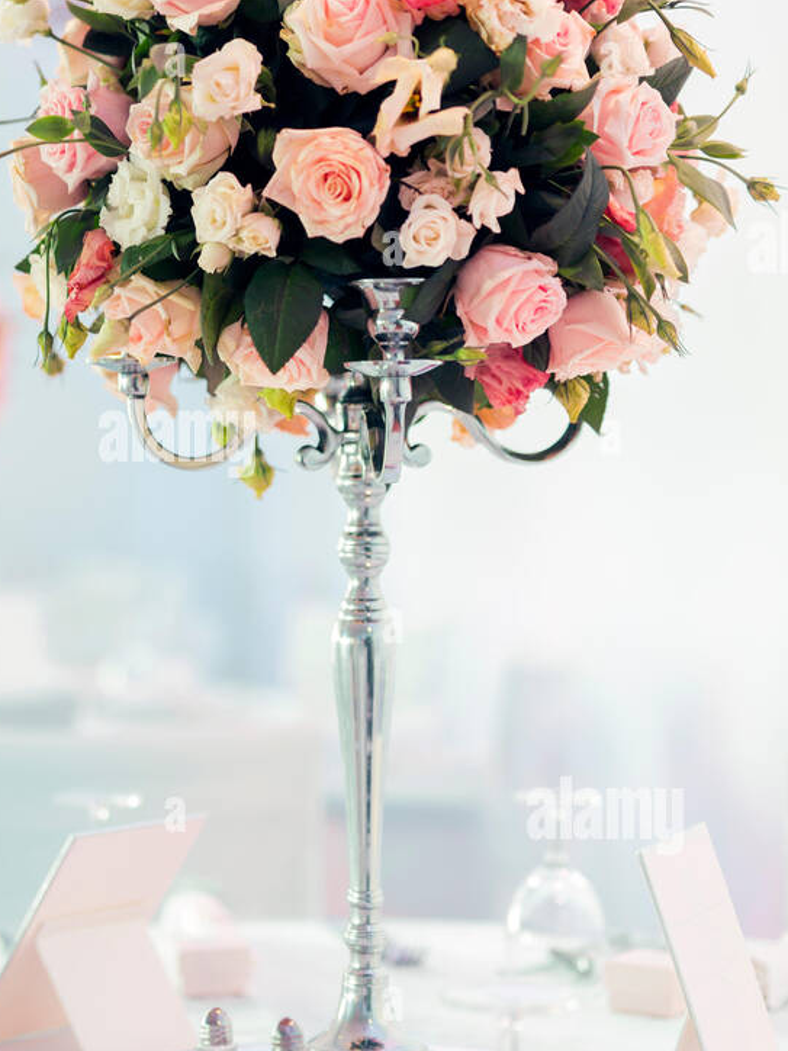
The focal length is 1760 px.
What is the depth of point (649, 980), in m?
1.74
